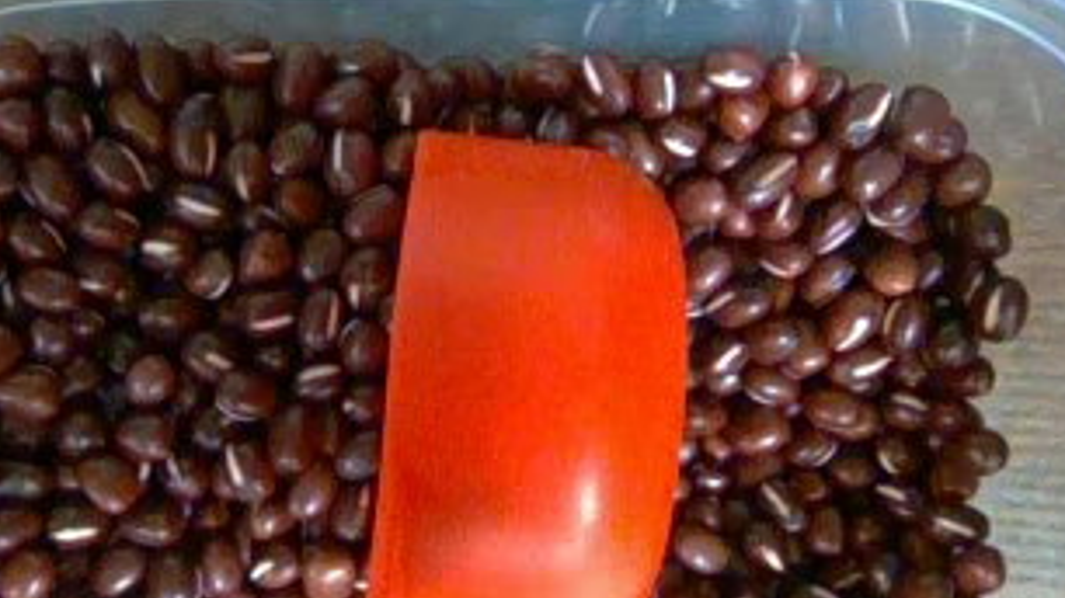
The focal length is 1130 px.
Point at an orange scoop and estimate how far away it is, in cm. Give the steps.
Position in the image: (537, 363)
Opposite edges: (383, 414), (678, 443)
Apparent size = sqrt((678 - 383)**2 + (443 - 414)**2) = 296 px
Actual size ~ 2.9 cm
Depth = focal length * actual size / apparent size = 1130 * 2.9 / 296 = 11.1 cm
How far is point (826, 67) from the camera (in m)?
0.130
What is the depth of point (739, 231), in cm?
13.3
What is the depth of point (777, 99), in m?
0.130
